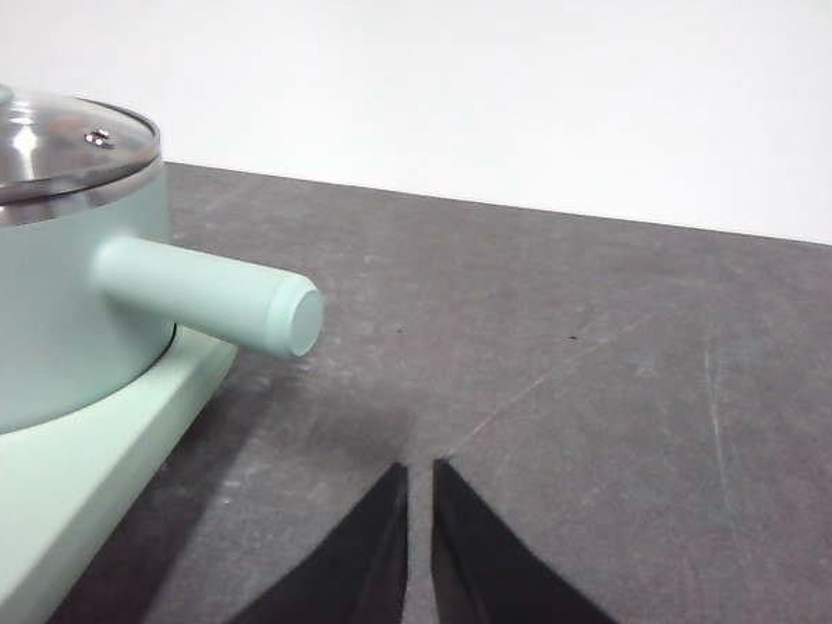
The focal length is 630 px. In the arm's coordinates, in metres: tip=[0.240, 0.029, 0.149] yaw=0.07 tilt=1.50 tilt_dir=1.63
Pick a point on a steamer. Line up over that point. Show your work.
Steamer: at (45, 321)
Going straight down, the gripper lands: below the image
Offset right in the image ≈ -0.135 m
Offset up in the image ≈ 0.110 m
Image right, in the arm's axes = (cos(yaw), sin(yaw)) = (cos(0.07), sin(0.07)) = (0.998, 0.070)
Image up, in the arm's axes = (-sin(yaw), cos(yaw)) = (-0.070, 0.998)
Move = offset right · image right + offset up · image up = -0.135 · (0.998, 0.070) + 0.110 · (-0.070, 0.998) = (-0.142, 0.100) m
Goal = tip + move = (0.240, 0.029) + (-0.142, 0.100) = (0.098, 0.129) m
Distance to move = √((-0.142)² + 0.100²) = 0.174 m
Lined up already (within 0.02 m)? 0.174 ≥ 0.02, so no
